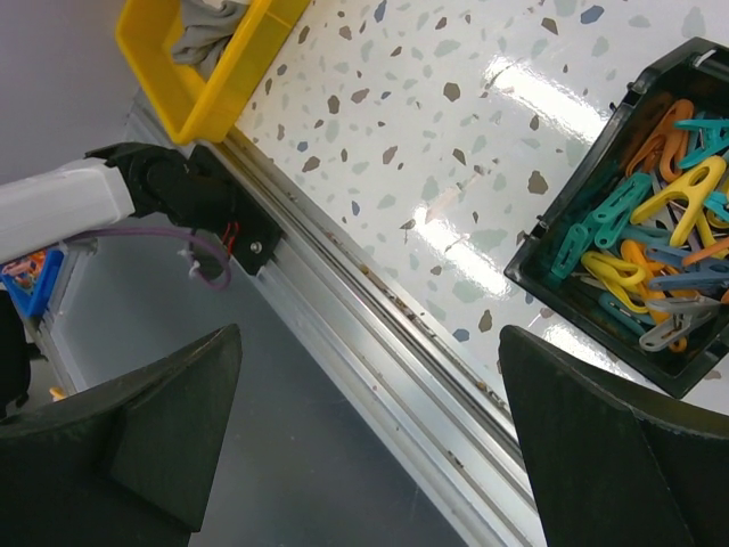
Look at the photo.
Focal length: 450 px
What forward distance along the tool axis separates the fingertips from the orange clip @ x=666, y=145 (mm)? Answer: 165 millimeters.
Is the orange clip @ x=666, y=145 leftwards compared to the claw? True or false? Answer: False.
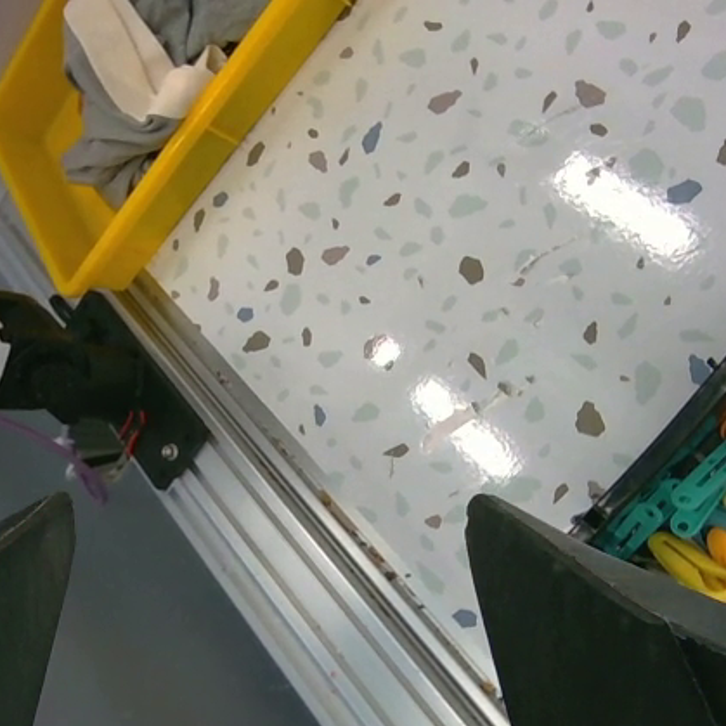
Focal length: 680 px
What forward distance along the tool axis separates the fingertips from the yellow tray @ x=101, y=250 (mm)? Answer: 369 millimeters.
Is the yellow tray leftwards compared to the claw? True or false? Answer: True.
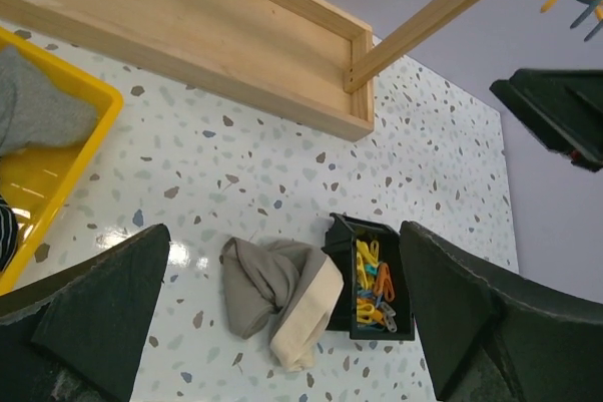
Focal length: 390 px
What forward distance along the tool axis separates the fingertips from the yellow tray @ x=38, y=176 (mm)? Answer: 194 millimeters.
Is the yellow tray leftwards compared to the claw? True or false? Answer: True.
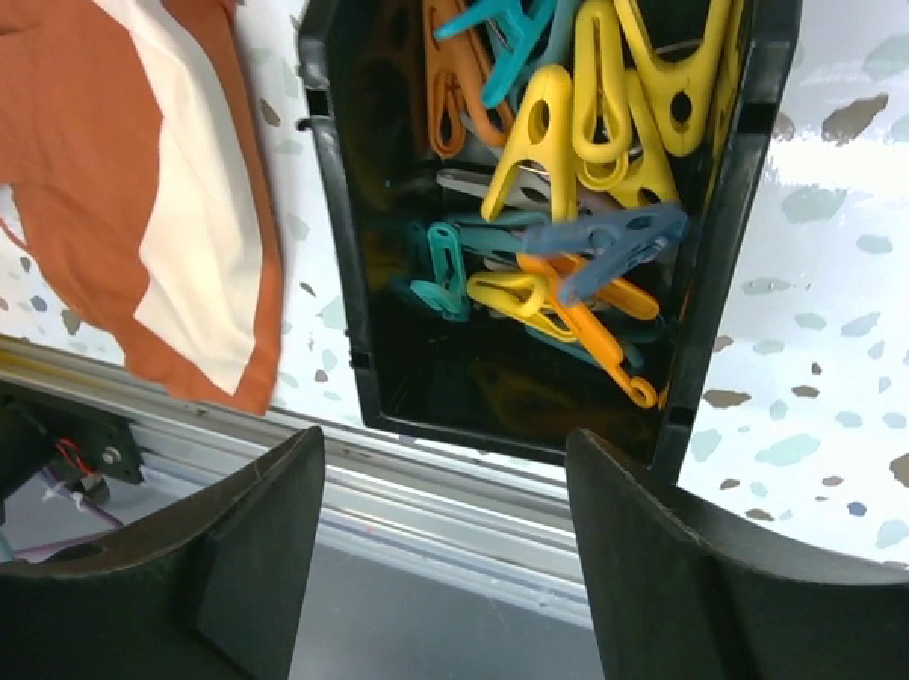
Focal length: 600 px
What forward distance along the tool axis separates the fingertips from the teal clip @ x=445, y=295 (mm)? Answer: 97 millimeters.
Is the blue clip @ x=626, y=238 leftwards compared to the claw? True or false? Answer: False.
